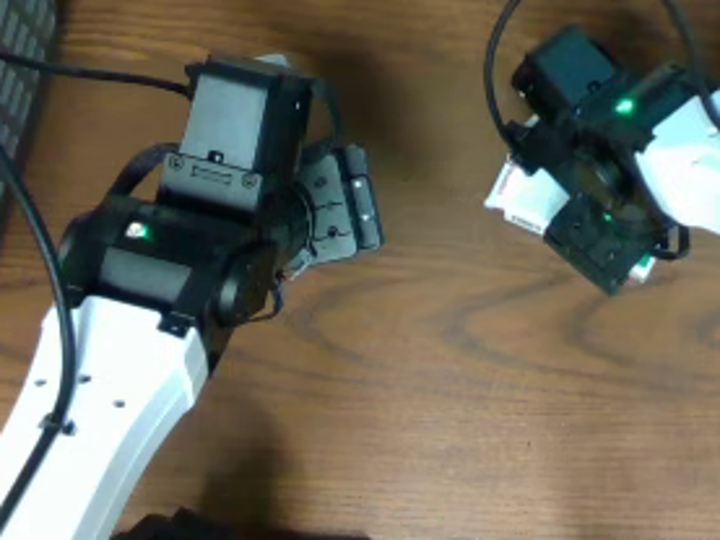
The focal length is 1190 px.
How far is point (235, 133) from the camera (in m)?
0.580
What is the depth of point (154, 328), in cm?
50.7
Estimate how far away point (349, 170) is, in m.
0.732
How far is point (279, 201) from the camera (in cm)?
65.8
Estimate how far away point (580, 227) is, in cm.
82.7
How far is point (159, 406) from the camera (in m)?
0.507
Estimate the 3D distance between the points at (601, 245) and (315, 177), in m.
0.218
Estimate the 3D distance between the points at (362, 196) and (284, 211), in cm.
7.9
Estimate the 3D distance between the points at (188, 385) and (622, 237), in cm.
35.8
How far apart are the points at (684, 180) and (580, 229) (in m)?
0.224
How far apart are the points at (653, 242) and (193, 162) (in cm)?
35.4
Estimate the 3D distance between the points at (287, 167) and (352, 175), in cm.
12.0
